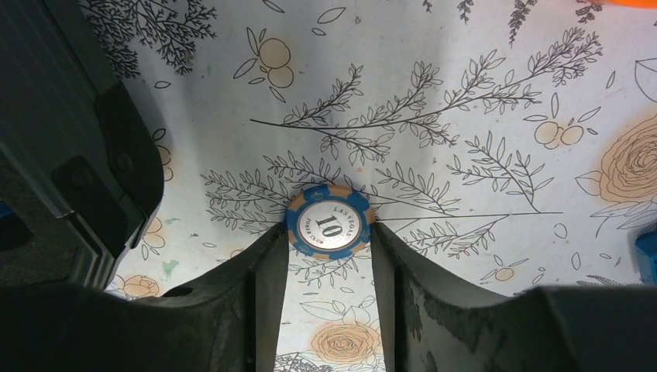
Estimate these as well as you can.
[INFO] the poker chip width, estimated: 37 mm.
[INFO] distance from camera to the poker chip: 143 mm.
